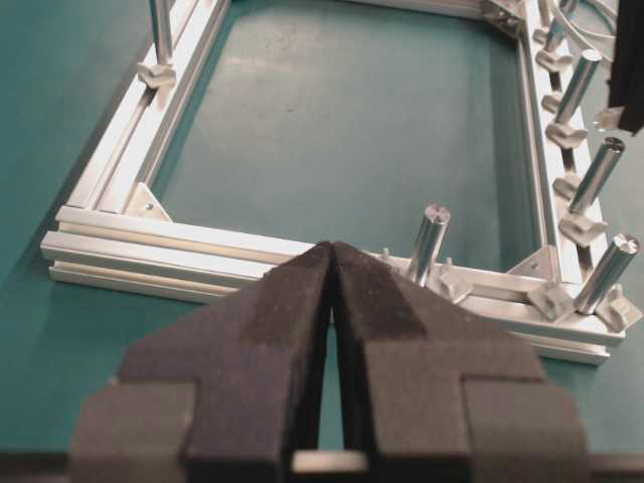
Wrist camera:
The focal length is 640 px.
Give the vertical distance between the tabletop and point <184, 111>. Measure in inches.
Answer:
Its height is 0.0 inches.
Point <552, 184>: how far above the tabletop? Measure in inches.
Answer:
Its height is 1.1 inches.
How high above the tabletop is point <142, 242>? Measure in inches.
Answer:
Its height is 0.9 inches.
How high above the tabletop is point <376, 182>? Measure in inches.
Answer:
Its height is 0.0 inches.
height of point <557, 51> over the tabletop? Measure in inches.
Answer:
Its height is 1.4 inches.
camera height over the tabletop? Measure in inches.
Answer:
The camera is at 11.5 inches.
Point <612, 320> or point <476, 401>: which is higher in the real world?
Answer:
It's point <476, 401>.
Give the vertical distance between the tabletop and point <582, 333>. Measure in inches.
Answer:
It's 0.9 inches up.
